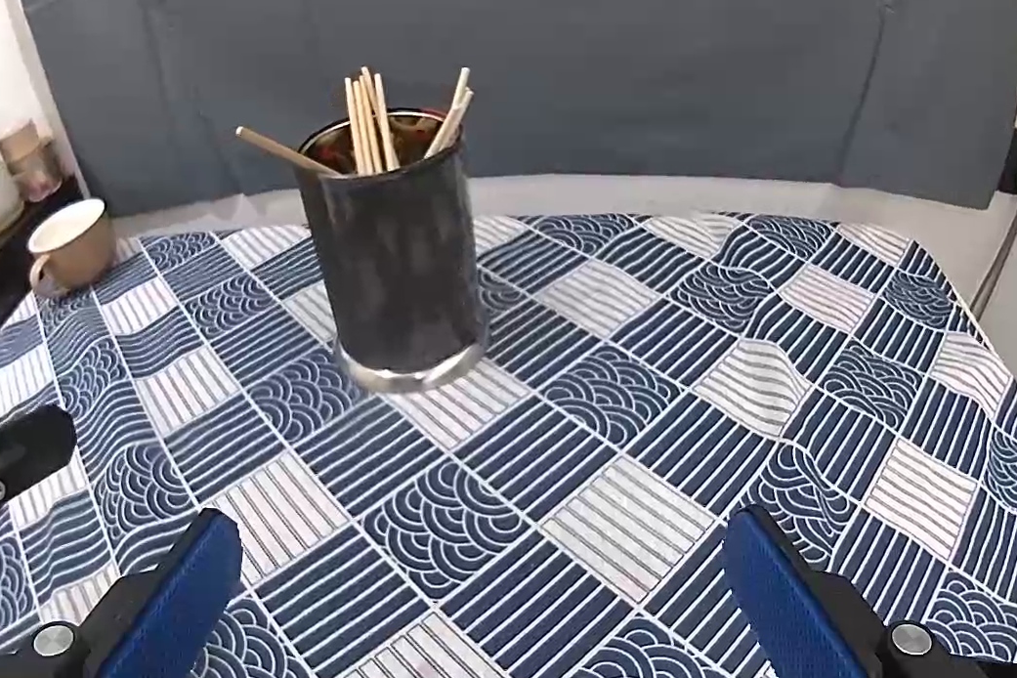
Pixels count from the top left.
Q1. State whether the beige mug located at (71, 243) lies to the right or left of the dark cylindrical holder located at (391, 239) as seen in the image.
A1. left

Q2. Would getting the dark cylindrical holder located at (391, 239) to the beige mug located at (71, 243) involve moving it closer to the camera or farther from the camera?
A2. farther

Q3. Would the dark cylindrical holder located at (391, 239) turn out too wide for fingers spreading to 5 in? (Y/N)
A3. N

